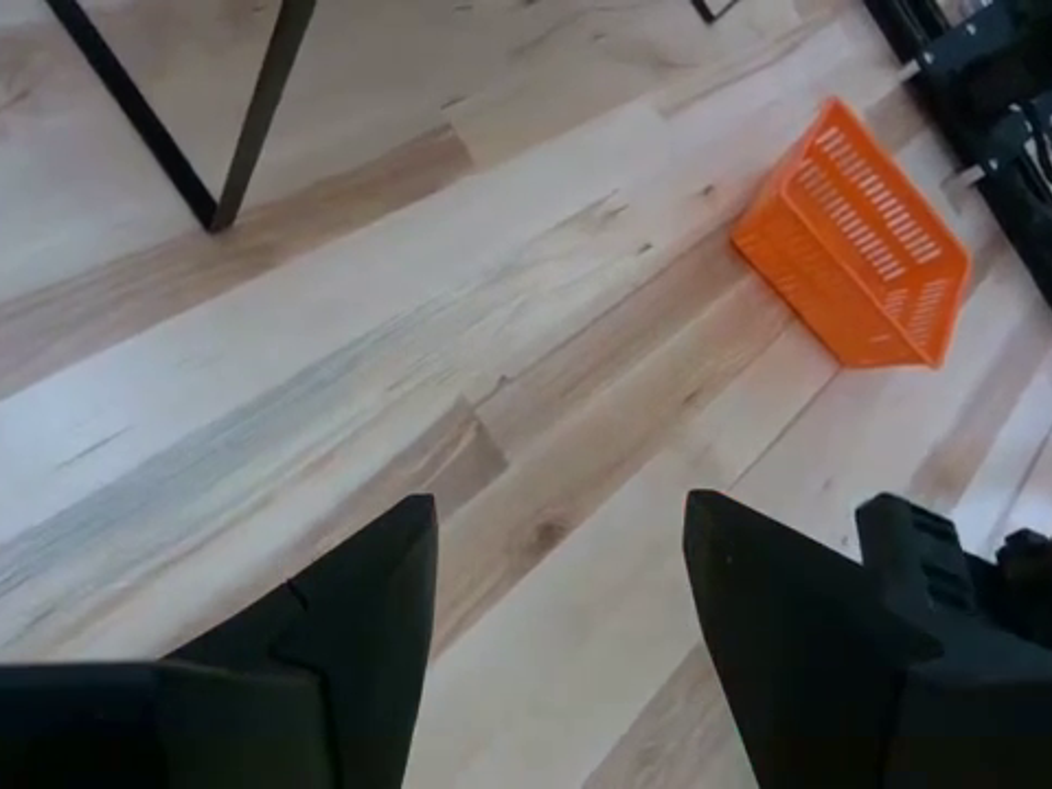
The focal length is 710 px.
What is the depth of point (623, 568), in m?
0.35
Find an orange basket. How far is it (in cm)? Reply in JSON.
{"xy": [836, 211], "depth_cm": 49.5}
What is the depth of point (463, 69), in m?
0.38
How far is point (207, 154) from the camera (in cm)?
30.3
